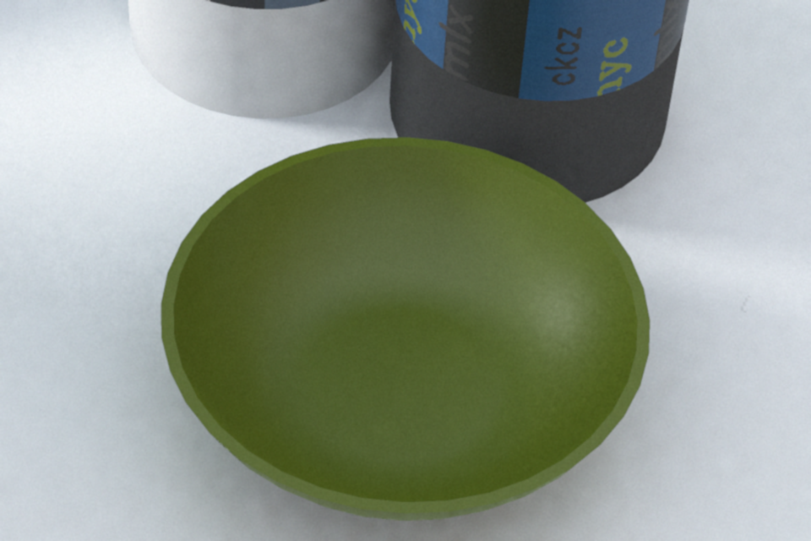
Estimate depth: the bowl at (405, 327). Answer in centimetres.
59.2
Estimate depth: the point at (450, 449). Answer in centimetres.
56.8
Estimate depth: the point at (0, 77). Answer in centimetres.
65.0
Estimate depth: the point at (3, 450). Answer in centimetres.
56.7
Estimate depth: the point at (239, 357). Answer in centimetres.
57.6
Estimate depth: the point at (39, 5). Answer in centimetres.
66.9
